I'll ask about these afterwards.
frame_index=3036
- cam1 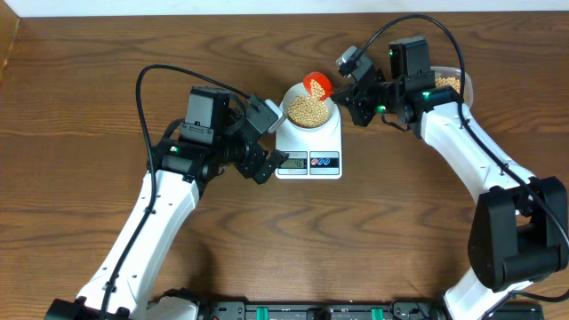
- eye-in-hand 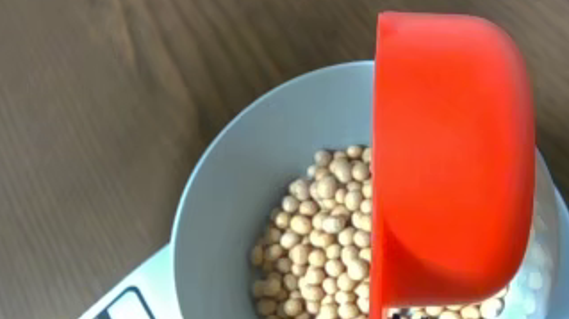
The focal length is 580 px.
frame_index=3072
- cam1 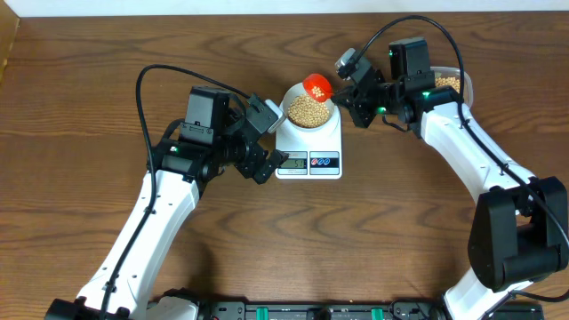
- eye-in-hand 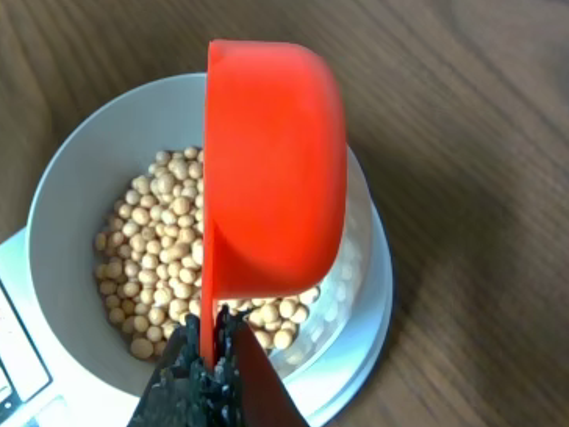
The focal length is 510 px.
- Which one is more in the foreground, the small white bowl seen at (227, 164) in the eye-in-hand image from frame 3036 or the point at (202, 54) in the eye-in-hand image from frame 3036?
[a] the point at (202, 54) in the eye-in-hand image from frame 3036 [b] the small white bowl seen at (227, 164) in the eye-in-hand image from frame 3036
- [b]
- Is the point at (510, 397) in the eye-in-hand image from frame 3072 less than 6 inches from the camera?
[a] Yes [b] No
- [b]
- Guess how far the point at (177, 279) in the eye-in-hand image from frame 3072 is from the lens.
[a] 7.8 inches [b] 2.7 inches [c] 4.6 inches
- [a]
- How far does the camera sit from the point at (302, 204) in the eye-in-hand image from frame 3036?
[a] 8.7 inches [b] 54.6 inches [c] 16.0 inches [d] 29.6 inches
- [a]
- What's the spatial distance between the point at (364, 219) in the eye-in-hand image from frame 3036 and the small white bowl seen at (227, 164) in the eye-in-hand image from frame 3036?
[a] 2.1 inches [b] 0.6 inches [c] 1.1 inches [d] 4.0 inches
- [a]
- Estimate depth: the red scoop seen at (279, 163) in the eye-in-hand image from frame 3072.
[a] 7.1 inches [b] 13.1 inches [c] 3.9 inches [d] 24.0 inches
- [c]
